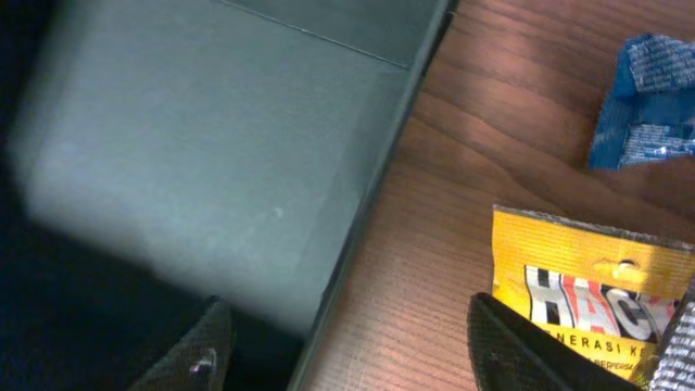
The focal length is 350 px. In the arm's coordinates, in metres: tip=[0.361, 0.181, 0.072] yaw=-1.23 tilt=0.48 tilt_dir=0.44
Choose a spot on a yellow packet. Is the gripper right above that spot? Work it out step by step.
Yellow packet: at (592, 278)
Spot straight below the gripper: (353, 271)
Gap right in the image: about 0.099 m
Gap up in the image: about 0.003 m
Image right, in the arm's axes = (cos(yaw), sin(yaw)) = (cos(-1.23), sin(-1.23)) = (0.334, -0.942)
Image up, in the arm's axes = (-sin(yaw), cos(yaw)) = (0.942, 0.334)
Move = gap right * image right + gap up * image up = 0.099 * (0.334, -0.942) + 0.003 * (0.942, 0.334) = (0.036, -0.092) m
Target = tip + move = (0.361, 0.181) + (0.036, -0.092) = (0.397, 0.089) m
Distance to move = sqrt(0.036^2 + (-0.092)^2) = 0.099 m
Lined up (within 0.02 m)? 0.099 >= 0.02, so no
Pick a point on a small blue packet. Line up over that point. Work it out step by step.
Small blue packet: at (645, 134)
Spot straight below the gripper: (353, 271)
Gap right in the image: about 0.126 m
Gap up in the image: about 0.064 m
Image right, in the arm's axes = (cos(yaw), sin(yaw)) = (cos(-1.23), sin(-1.23)) = (0.334, -0.942)
Image up, in the arm's axes = (-sin(yaw), cos(yaw)) = (0.942, 0.334)
Move = gap right * image right + gap up * image up = 0.126 * (0.334, -0.942) + 0.064 * (0.942, 0.334) = (0.102, -0.097) m
Target = tip + move = (0.361, 0.181) + (0.102, -0.097) = (0.463, 0.084) m
Distance to move = sqrt(0.102^2 + (-0.097)^2) = 0.141 m
Lined up before moving (within 0.02 m)? 0.141 >= 0.02, so no
